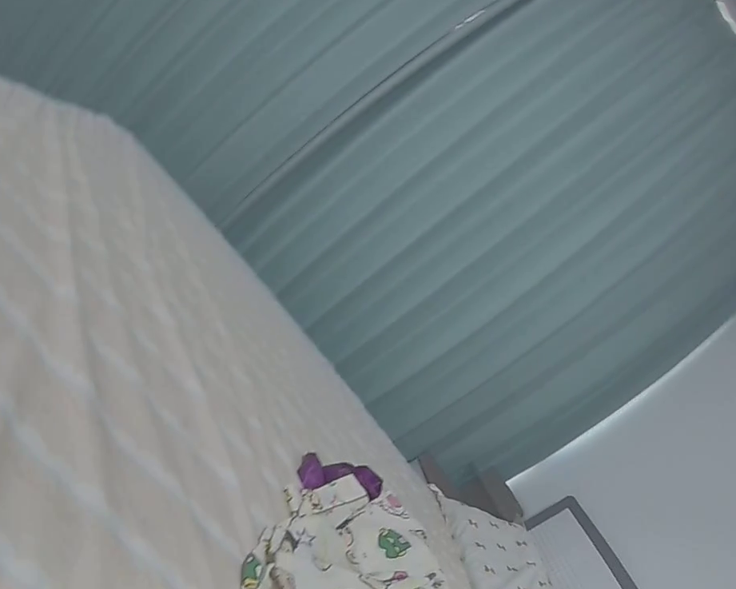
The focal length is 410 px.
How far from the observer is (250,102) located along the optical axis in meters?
1.467

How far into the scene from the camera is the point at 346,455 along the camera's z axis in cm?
79.7

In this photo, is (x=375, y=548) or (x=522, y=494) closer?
(x=375, y=548)

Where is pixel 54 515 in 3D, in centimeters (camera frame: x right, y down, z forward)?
(-18.0, 12.5, 17.1)

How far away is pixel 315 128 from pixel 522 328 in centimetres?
107.9

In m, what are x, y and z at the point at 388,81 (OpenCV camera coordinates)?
(0.108, -0.757, 1.515)

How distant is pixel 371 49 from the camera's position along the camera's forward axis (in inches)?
58.88

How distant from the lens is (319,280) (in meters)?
1.602

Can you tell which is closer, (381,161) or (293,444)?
(293,444)

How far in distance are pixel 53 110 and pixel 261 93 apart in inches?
34.79

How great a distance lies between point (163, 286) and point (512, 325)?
4.801ft

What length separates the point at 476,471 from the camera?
1838 mm

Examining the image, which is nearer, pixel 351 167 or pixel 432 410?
pixel 351 167

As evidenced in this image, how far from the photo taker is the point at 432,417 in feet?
5.800

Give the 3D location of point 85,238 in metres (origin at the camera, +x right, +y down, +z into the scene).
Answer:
(-0.333, -0.088, 0.441)

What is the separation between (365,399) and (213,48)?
57.93 inches

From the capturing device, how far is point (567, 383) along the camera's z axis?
181.1 centimetres

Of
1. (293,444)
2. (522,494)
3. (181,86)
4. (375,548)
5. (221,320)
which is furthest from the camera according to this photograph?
(522,494)

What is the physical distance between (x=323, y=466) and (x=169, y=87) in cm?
147.7

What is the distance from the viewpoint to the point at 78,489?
201mm

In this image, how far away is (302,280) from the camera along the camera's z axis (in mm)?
1593

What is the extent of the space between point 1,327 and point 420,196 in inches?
58.69

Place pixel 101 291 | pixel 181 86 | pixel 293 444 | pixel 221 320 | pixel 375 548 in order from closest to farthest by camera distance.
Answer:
1. pixel 101 291
2. pixel 375 548
3. pixel 293 444
4. pixel 221 320
5. pixel 181 86
